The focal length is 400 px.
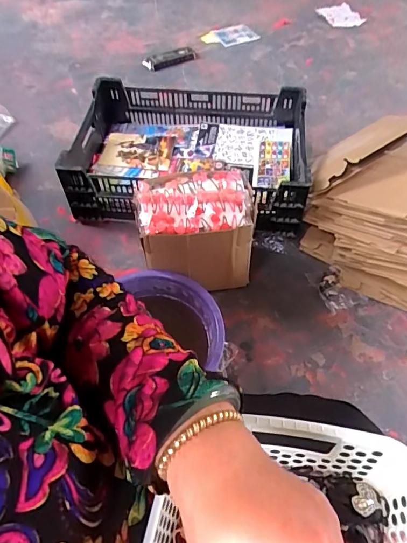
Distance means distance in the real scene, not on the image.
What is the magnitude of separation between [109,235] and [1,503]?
96.0 cm

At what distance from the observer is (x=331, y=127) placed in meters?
1.33

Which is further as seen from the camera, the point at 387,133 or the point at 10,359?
the point at 387,133

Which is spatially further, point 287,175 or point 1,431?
point 287,175

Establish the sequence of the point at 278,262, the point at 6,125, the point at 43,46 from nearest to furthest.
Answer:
the point at 278,262
the point at 6,125
the point at 43,46

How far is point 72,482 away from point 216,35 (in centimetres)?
177.4

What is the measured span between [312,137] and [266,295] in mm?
635

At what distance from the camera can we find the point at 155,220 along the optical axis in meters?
0.80

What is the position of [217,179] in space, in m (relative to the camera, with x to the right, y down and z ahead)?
(0.029, -0.197, 0.863)

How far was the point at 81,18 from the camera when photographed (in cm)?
195.0

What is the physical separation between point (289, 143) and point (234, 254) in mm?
459

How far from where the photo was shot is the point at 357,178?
93.1cm

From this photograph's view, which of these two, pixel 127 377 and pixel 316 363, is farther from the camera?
pixel 316 363

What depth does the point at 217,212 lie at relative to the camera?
0.80 meters

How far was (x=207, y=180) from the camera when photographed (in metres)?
0.86

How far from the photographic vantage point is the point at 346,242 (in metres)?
0.94

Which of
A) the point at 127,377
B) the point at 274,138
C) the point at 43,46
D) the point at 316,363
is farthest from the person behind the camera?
the point at 43,46

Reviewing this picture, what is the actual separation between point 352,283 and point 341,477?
681 mm

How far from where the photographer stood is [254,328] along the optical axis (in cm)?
91.4

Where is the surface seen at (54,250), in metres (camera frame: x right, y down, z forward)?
(-0.113, -0.016, 0.305)

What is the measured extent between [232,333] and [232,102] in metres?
0.69

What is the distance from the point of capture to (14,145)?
1.39 metres

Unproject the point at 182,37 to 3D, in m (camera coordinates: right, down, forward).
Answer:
(-0.088, -0.989, 1.711)
